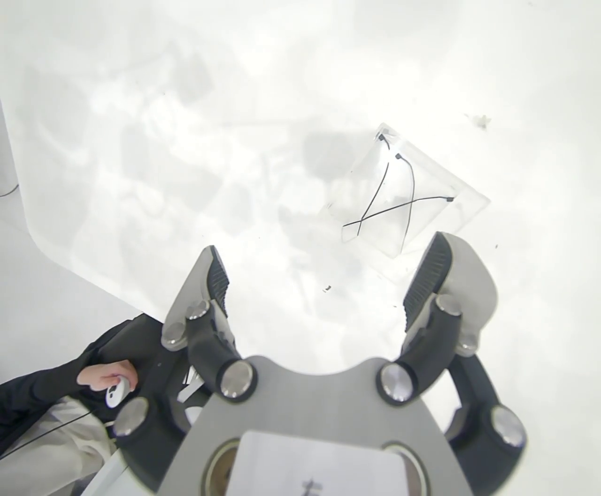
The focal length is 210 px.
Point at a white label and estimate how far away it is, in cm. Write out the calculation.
Location: (272, 464)
Opposite edges: (234, 463), (404, 463)
Apparent size = 404 − 234 = 170 px
Actual size ≈ 3.7 cm
Depth = focal length × actual size / apparent size = 210 × 3.7 / 170 = 4.6 cm
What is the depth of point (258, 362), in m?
0.063
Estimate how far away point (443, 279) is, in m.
0.078
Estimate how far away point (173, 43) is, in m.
0.194
